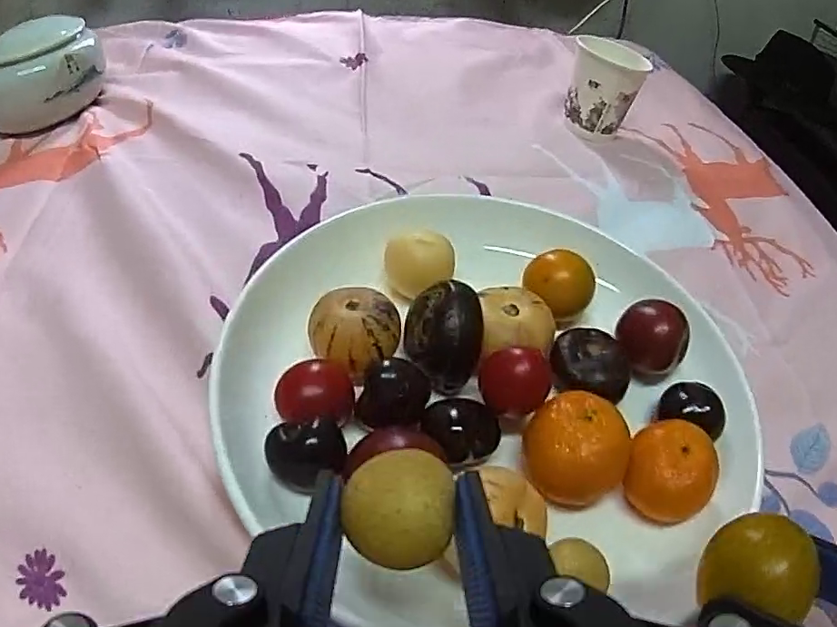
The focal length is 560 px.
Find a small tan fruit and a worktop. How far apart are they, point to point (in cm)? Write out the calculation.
Small tan fruit: at (398, 510), depth ≈ 11.3 cm
Worktop: at (106, 404), depth ≈ 24.1 cm
Offset across the image ≈ 13.9 cm
Depth offset = 24.1 − 11.3 = 12.8 cm
Distance = √(offset across the image² + depth offset²) = √(13.9² + 12.8²) = 18.9 cm
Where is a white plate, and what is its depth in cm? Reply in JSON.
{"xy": [251, 349], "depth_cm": 24.2}
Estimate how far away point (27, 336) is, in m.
0.261
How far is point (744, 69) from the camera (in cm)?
100.3
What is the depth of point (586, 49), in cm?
40.5
